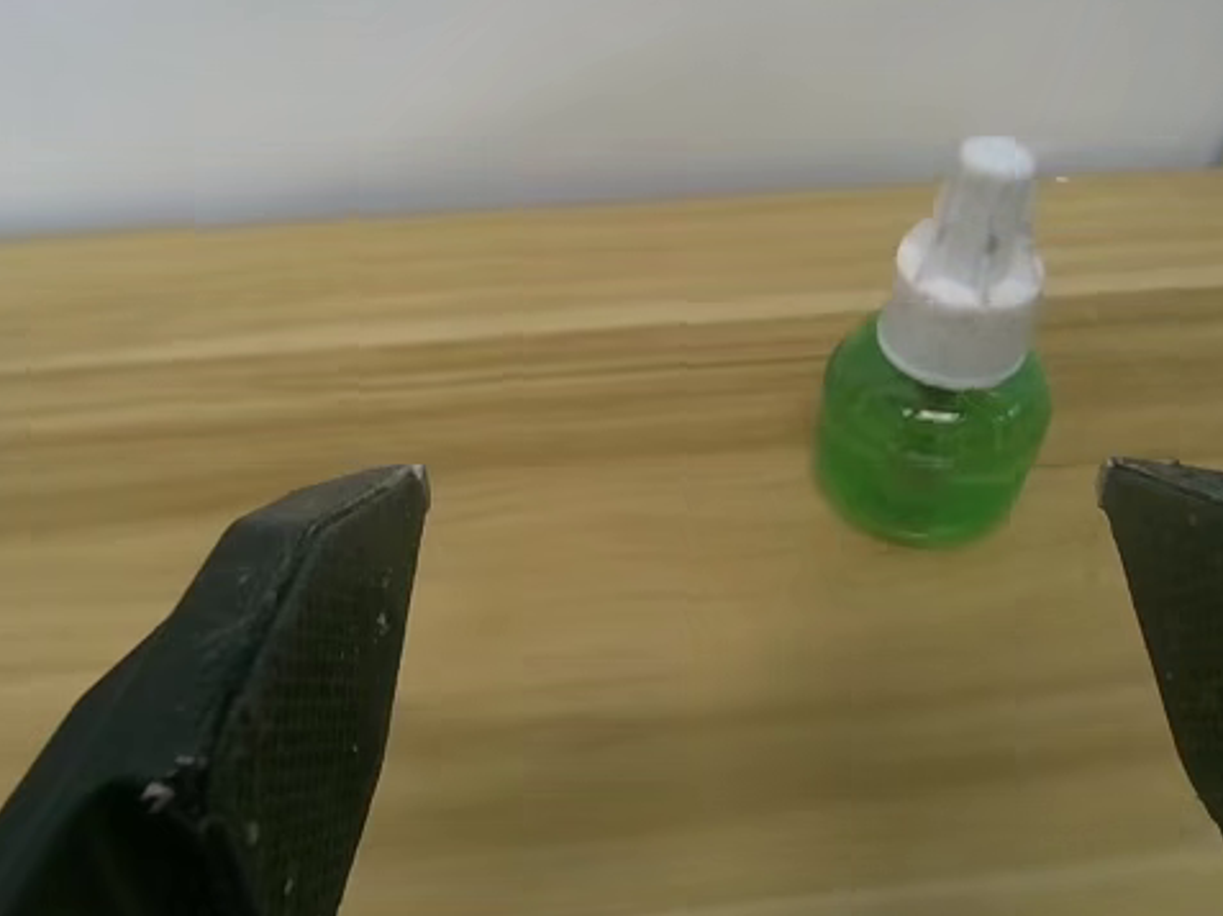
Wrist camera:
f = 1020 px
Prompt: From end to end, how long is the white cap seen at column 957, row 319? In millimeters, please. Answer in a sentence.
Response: The estimated length of the white cap seen at column 957, row 319 is 43 mm.

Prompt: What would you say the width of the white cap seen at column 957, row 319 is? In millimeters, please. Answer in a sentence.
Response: To fit around the white cap seen at column 957, row 319, the fingers should spread 24 mm.

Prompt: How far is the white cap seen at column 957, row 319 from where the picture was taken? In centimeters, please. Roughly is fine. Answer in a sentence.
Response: The estimated depth of the white cap seen at column 957, row 319 from the camera is 17 cm.

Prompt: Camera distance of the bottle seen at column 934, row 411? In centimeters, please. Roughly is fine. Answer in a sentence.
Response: The camera sees the bottle seen at column 934, row 411 at a depth of 18 cm.

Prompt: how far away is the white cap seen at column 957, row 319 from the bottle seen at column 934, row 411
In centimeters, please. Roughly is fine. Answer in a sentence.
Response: Measured point to point, the bottle seen at column 934, row 411 and the white cap seen at column 957, row 319 are 2 cm apart.

